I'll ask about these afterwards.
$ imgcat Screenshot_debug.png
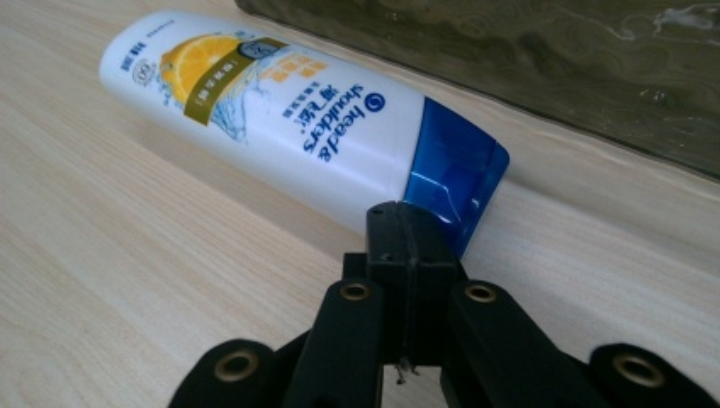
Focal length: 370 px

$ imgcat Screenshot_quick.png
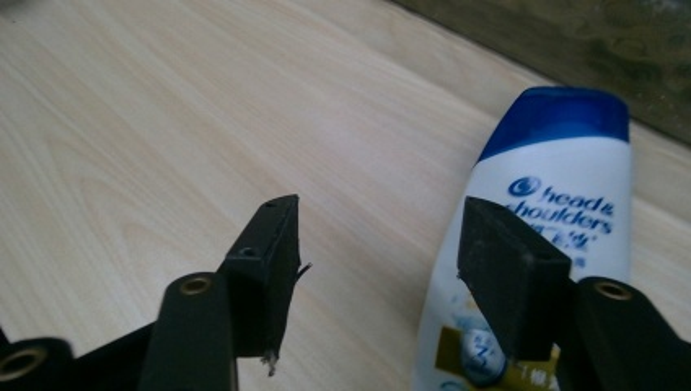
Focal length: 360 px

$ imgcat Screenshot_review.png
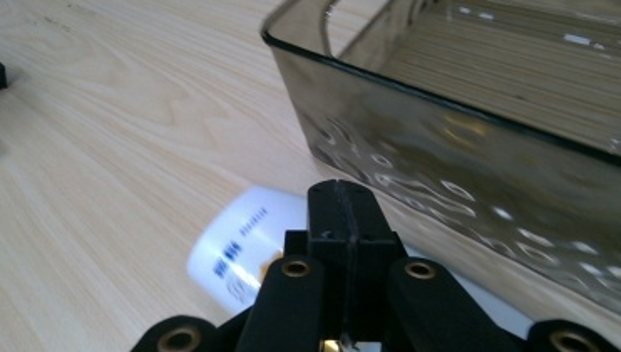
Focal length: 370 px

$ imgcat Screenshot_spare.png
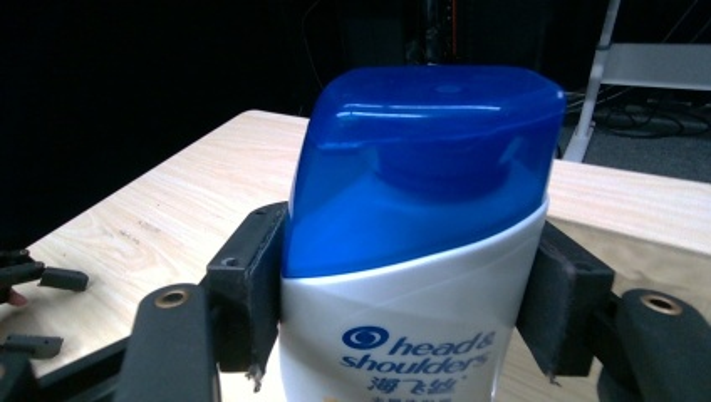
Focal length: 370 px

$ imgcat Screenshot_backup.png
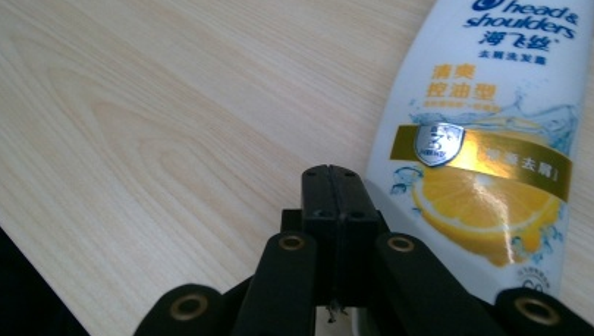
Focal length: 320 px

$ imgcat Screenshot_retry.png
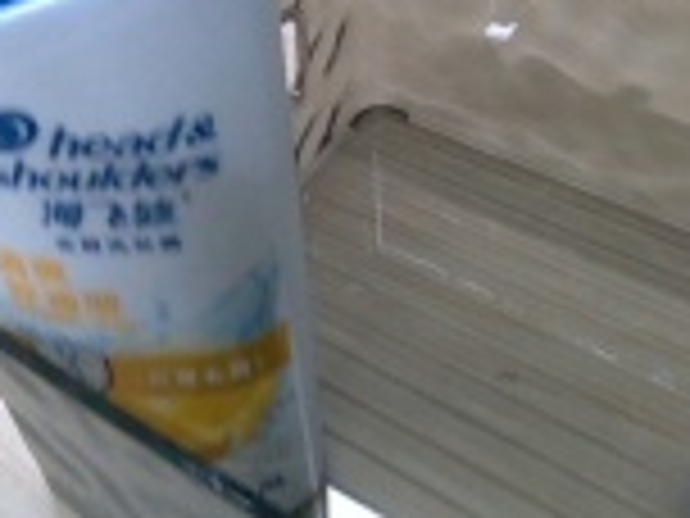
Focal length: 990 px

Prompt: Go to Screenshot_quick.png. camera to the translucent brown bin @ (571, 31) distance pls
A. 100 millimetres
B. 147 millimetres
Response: B. 147 millimetres

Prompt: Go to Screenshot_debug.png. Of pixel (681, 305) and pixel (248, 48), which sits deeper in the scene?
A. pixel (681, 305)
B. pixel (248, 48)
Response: B. pixel (248, 48)

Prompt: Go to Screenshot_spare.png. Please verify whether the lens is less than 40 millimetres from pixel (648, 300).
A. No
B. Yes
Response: A. No

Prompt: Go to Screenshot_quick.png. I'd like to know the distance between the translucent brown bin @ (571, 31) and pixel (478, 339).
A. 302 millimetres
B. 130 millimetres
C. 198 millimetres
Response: B. 130 millimetres

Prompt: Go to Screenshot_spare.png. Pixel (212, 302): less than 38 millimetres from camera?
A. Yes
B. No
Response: B. No

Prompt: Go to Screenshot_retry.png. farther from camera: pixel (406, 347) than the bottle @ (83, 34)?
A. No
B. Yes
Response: B. Yes

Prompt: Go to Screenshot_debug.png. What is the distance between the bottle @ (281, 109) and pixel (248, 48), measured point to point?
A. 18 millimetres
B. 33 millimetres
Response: B. 33 millimetres

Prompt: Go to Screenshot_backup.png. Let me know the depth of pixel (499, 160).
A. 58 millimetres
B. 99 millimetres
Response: B. 99 millimetres

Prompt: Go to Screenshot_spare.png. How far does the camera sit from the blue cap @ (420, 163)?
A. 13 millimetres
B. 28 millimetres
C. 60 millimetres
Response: C. 60 millimetres

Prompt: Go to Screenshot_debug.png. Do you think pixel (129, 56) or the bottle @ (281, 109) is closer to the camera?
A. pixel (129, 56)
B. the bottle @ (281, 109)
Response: B. the bottle @ (281, 109)

